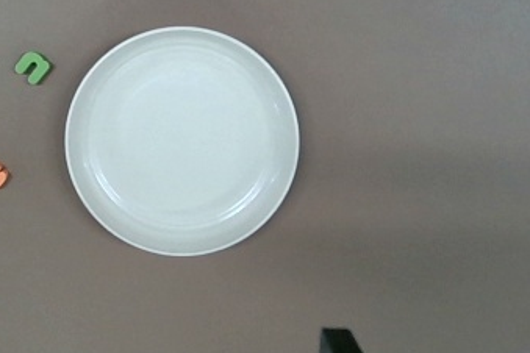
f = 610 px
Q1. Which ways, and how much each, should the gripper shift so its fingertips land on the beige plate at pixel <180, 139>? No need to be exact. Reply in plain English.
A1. Using the gripper's own axes, the move from the fingertips to the beige plate at pixel <180, 139> is 1 cm to the right, 0 cm up and 37 cm forward.

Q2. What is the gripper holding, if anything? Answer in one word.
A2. Nothing

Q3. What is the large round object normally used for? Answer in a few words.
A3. Serving or eating food

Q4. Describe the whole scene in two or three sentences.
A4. A round, pale plate sits empty on a plain brownish-grey surface, left of the middle of the photo. To its left are a small green piece shaped like a curved letter and part of a small orange object cut off by the edge. A dark piece, likely part of the gripper, pokes in at the bottom, and the right side of the surface is bare.

